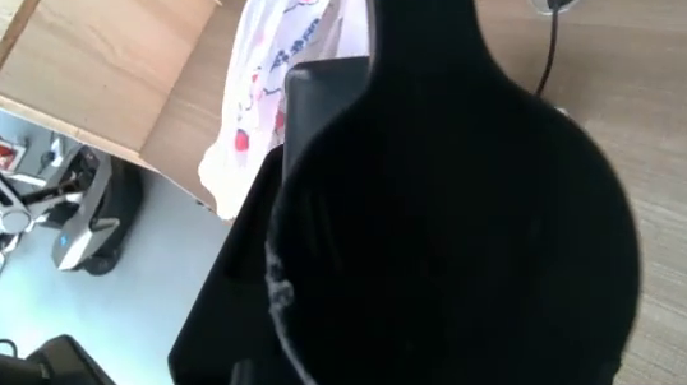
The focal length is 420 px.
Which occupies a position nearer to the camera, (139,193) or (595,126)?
(595,126)

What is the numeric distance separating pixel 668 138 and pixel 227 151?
410 millimetres

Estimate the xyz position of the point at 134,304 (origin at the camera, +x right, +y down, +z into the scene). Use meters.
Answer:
(-0.888, 0.475, 1.743)

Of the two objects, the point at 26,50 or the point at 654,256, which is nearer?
the point at 654,256

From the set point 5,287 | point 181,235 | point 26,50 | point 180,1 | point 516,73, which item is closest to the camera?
point 516,73

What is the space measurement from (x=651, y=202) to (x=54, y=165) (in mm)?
2866

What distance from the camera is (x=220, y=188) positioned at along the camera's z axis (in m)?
0.430

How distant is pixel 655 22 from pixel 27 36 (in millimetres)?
767

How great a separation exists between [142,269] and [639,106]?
6.110ft

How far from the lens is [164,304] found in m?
1.657

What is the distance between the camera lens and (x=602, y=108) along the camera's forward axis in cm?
38.5

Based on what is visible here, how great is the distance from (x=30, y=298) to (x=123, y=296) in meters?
0.831

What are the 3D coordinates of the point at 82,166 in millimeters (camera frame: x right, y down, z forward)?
(-1222, -122, 1886)

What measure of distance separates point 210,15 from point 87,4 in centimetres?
21.1

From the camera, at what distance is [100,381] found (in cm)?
52.9

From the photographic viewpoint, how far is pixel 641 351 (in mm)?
324

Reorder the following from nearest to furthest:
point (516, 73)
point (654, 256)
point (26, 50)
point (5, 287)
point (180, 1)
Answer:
point (654, 256) → point (516, 73) → point (26, 50) → point (180, 1) → point (5, 287)

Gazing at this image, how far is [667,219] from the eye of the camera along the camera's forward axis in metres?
0.339

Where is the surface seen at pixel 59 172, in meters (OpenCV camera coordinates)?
(-1.381, -0.096, 1.953)

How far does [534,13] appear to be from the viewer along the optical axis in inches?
17.43

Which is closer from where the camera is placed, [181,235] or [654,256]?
[654,256]

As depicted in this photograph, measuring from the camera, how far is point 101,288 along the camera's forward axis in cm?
189.2

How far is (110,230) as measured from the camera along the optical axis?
179.9 cm
